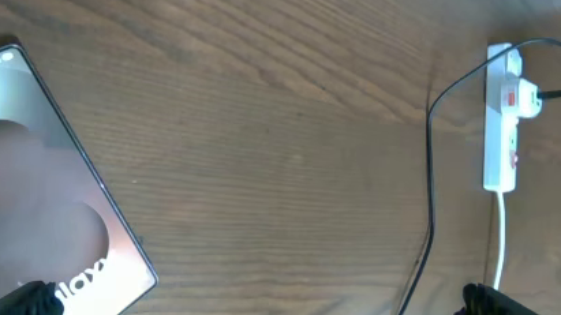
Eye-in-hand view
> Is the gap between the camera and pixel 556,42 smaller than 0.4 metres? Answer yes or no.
No.
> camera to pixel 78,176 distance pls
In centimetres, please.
24.7
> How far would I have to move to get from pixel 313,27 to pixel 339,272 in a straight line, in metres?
0.225
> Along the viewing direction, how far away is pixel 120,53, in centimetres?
27.4
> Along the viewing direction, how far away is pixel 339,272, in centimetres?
41.7
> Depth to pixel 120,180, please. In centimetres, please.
27.5
